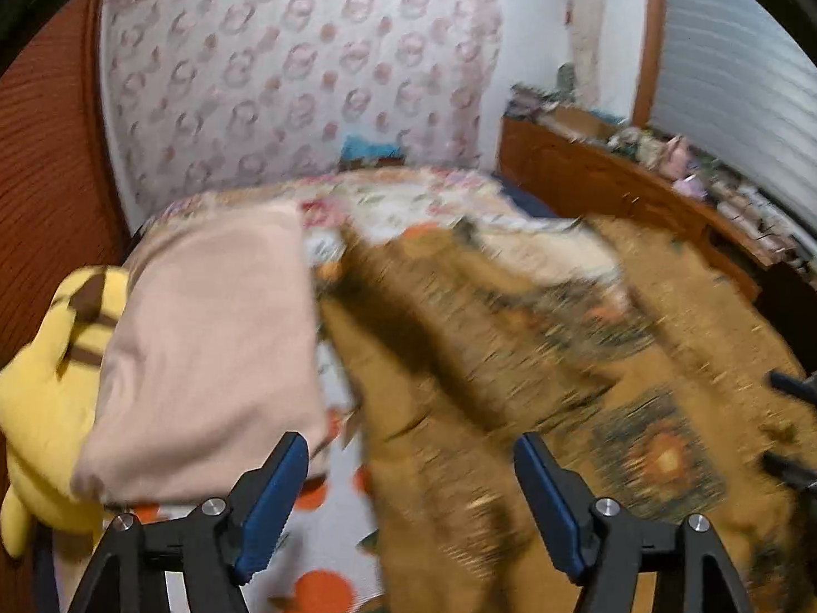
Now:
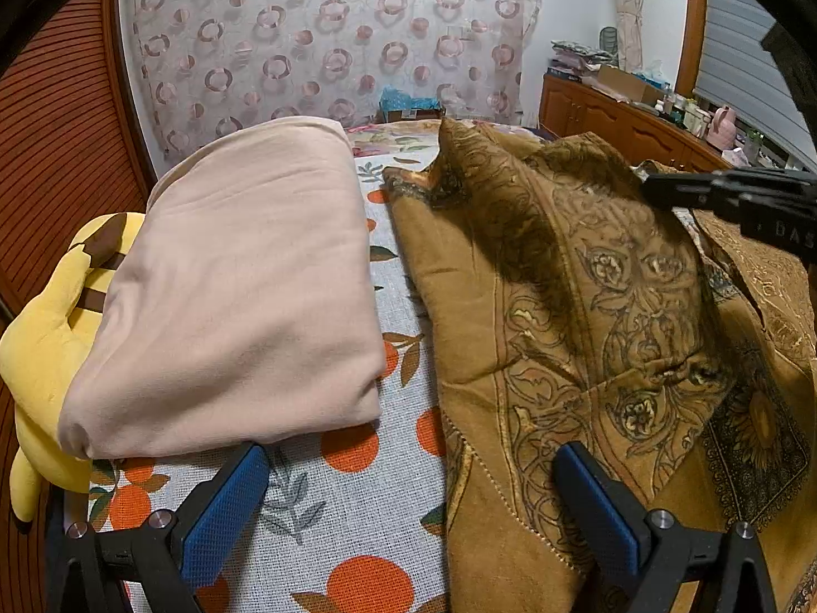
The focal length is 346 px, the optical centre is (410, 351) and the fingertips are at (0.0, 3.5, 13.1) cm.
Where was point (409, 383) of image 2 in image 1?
[348, 444]
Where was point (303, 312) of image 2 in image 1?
[268, 395]
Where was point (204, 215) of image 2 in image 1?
[185, 302]
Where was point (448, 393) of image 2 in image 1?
[376, 449]
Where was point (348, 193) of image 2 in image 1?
[300, 288]
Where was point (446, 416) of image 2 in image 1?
[375, 466]
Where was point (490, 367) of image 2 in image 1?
[404, 427]
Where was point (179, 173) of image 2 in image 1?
[157, 252]
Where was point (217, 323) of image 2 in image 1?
[204, 401]
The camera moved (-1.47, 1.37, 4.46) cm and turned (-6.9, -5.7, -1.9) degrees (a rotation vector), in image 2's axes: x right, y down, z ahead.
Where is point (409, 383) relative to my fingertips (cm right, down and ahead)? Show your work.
Same point in image 1: (348, 444)
Lens distortion: too large to triangulate
Estimated depth ≈ 13.1 cm
Right of the camera = (x - centre x) · depth / focal length = (409 - 410) · 13.1 / 346 = 0.0 cm
Down from the camera = (y - centre y) · depth / focal length = (383 - 351) · 13.1 / 346 = 1.2 cm
Offset = (right, down, depth) - fingertips = (0.0, 1.2, 13.1) - (0.0, 3.5, 13.1) = (0.0, -2.3, 0.0) cm
Would the fingertips close on that exact spot? no
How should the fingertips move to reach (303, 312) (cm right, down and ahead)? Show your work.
Same point in image 1: (268, 395)
Lens distortion: too large to triangulate
Estimated depth ≈ 11.8 cm
Right of the camera ≈ -3.8 cm
Down from the camera ≈ -1.4 cm
Offset = (right, down, depth) - fingertips = (-3.8, -1.4, 11.8) - (0.0, 3.5, 13.1) = (-3.8, -4.9, -1.3) cm
Would the fingertips close on that exact spot? no
